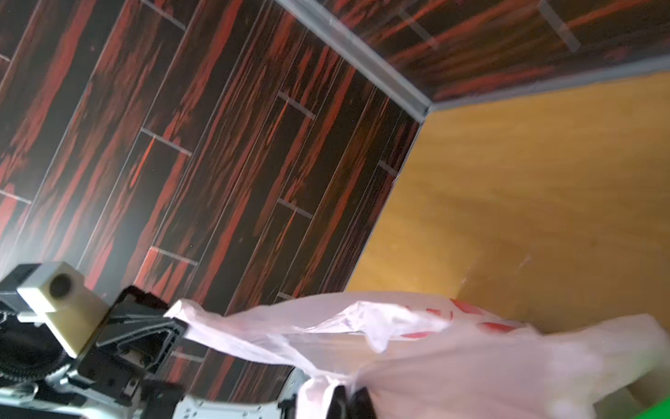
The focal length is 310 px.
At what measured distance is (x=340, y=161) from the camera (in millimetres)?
893

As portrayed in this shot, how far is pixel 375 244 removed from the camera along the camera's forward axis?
834mm

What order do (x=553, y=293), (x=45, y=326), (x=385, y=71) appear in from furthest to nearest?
(x=385, y=71) → (x=553, y=293) → (x=45, y=326)

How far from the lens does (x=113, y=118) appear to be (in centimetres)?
69.5

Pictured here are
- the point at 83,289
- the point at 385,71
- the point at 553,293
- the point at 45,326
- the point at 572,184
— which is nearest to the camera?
the point at 83,289

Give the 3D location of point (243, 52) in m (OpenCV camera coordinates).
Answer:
(-0.216, -0.350, 0.764)

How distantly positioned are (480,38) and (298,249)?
63.3 centimetres

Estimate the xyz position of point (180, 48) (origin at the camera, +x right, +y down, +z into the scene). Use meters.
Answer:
(-0.342, -0.333, 0.719)

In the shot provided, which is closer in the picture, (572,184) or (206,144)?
(572,184)

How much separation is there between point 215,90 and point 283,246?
1.321 feet

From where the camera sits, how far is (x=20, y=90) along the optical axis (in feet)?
2.10

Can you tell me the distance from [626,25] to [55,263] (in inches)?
27.91

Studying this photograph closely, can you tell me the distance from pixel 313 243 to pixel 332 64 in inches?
18.15

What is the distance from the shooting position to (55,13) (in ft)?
2.10

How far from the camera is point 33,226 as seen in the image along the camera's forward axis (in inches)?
26.56

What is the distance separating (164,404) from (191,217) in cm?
38.8

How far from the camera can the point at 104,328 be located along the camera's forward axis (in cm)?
30.3

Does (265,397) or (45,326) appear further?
(265,397)

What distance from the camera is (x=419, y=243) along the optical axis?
68.3cm

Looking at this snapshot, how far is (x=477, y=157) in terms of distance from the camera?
0.64 m

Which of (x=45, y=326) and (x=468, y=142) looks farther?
(x=468, y=142)

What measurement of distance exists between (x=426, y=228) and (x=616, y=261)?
13.89 inches

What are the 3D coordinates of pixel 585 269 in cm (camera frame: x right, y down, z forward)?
(32.8, 7.4, 38.6)
